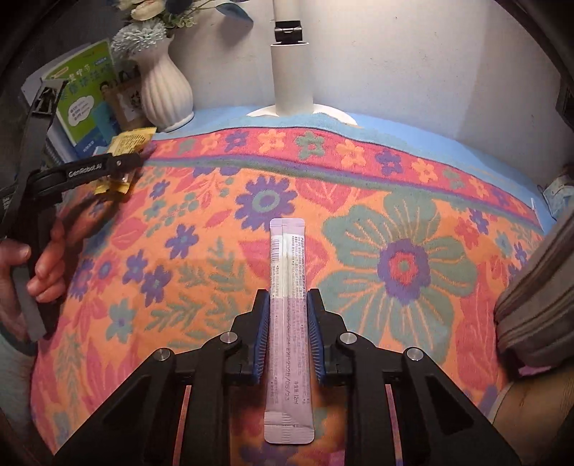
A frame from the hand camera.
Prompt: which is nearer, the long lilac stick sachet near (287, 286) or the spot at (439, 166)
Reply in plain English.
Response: Comparing the long lilac stick sachet near (287, 286) with the spot at (439, 166), the nearer to the camera is the long lilac stick sachet near (287, 286).

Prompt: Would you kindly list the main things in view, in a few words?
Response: Tablecloth, stick sachet, black grippers, vase, books, white stand

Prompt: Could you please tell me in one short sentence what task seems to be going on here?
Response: A gripper seems to be picking up a slim lilac packet from a table.

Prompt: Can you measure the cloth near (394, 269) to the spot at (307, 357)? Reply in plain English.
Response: The straight-line distance between the cloth near (394, 269) and the spot at (307, 357) is 7.8 cm.

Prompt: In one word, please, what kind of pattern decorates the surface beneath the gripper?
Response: Floral

